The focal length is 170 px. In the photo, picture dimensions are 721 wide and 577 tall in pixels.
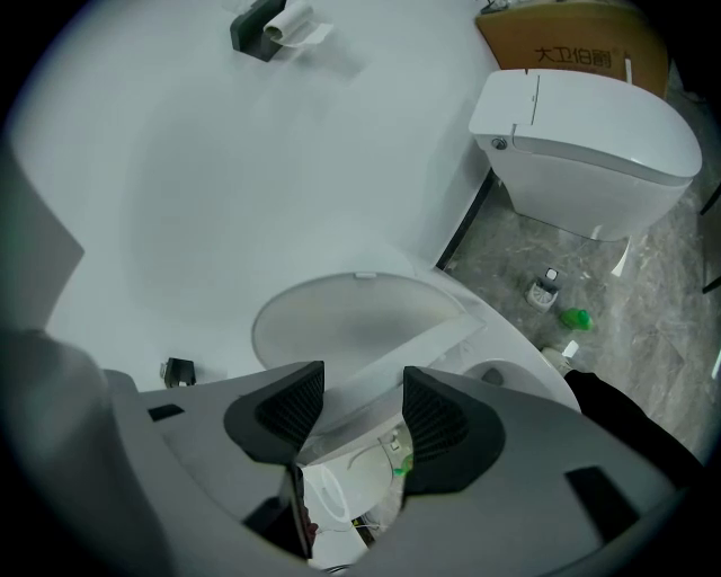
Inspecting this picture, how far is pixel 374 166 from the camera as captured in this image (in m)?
0.437

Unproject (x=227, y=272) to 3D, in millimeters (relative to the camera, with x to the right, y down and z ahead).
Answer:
(-374, -33, 401)

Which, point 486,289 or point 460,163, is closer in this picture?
point 460,163

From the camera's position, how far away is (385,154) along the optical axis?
430 mm

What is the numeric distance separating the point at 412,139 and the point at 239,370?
1091 millimetres

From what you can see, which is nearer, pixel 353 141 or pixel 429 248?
pixel 353 141

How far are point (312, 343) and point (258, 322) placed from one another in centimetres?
9.2

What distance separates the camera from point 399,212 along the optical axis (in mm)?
562

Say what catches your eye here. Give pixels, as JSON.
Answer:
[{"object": "seat", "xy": [445, 344]}]

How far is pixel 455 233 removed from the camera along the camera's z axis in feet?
2.482

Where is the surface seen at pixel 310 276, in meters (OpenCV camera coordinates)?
(-0.167, -0.024, 0.540)

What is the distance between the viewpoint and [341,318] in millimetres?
263

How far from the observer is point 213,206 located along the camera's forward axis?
12.12 inches

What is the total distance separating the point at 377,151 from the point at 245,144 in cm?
34.7

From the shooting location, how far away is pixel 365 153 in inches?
16.01

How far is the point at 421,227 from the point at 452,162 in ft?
0.954

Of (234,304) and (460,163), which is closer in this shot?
(234,304)

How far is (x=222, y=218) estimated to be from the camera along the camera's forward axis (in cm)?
33.2
